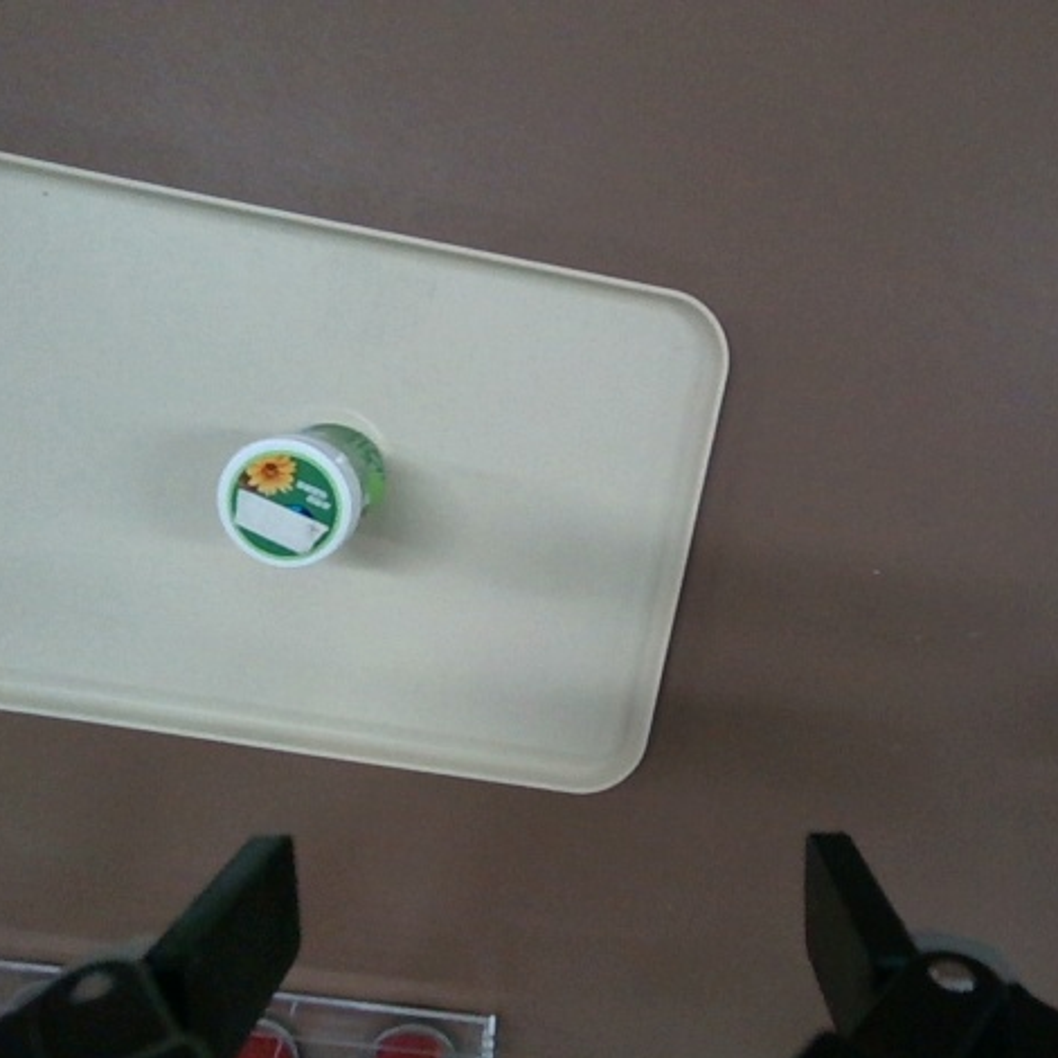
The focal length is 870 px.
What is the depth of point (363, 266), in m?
0.413
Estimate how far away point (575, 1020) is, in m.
0.517
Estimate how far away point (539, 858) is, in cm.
49.1
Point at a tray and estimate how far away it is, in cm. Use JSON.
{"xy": [532, 561], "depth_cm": 45.1}
